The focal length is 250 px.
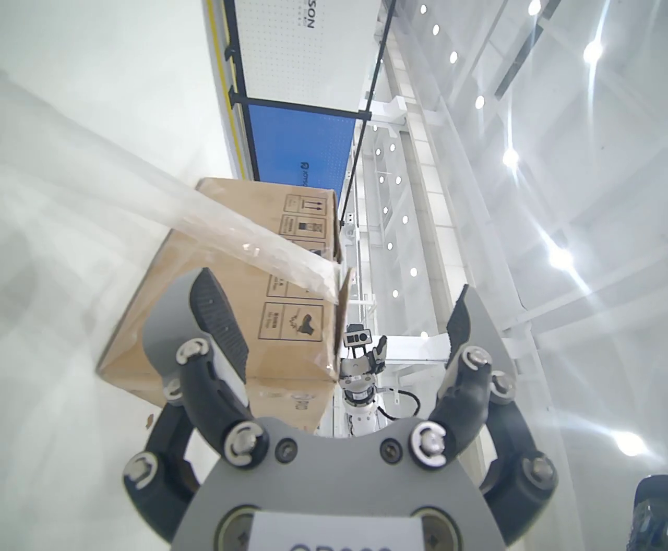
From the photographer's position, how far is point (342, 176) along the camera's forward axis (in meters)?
2.68

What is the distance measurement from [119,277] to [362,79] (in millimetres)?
2302

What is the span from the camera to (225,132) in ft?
6.32

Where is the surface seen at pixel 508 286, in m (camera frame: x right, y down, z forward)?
(4.261, 0.281, 6.226)

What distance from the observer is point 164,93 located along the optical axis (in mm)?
1110

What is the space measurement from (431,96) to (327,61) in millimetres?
9550

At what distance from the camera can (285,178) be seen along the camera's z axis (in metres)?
2.70

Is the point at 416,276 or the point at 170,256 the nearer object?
the point at 170,256

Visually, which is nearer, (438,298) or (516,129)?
(516,129)

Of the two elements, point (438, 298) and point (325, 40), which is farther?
point (438, 298)

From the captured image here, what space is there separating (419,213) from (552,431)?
297.07 inches

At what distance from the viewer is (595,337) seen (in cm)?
384.2

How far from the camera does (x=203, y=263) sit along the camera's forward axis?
0.722 feet

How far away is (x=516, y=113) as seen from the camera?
5.73 m

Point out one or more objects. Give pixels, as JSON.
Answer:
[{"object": "grey plate", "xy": [335, 469]}, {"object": "white label", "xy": [335, 531]}]

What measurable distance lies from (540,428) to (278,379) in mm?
6840

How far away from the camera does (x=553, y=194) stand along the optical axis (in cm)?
487.9

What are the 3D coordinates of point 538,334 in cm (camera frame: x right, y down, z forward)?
(419.2, 124.9, 509.2)
